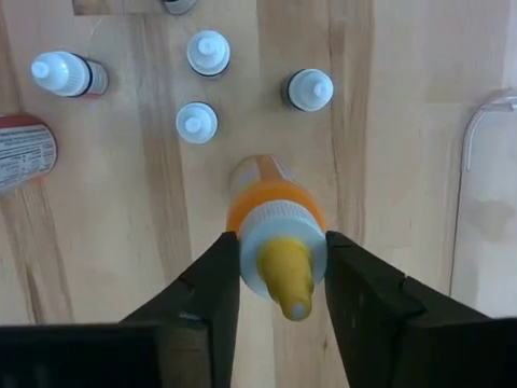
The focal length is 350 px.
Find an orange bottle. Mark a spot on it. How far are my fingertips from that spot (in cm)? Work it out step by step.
Where the fingertips would meet: at (287, 252), depth: about 10.9 cm
Orange bottle: at (276, 222), depth: about 9.6 cm
Forward = object depth - fingertip depth = 9.6 - 10.9 = -1.3 cm
Right of the fingertips: about -0.4 cm
Down from the fingertips: about -1.0 cm
Total distance = sqrt(forward^2 + right^2 + down^2) = sqrt((-1.3)^2 + (-0.4)^2 + (-1.0)^2) = 1.7 cm
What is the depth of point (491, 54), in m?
0.183
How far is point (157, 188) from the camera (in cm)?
18.6
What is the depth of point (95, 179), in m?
0.184
